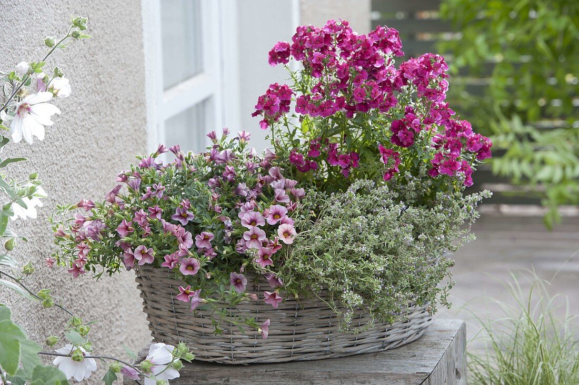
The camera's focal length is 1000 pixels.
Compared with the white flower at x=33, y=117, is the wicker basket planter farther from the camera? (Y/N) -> Y
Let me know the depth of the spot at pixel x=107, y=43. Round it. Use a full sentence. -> Along the camera's viewing axis, the spot at pixel x=107, y=43 is 6 ft out.
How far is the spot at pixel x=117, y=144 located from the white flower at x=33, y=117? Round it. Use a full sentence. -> The spot at pixel x=117, y=144 and the white flower at x=33, y=117 are 2 ft apart.
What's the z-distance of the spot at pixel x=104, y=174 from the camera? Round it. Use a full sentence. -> The distance between the camera and the spot at pixel x=104, y=174 comes out to 6 ft.
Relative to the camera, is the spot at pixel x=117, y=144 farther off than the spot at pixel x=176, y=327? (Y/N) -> Y
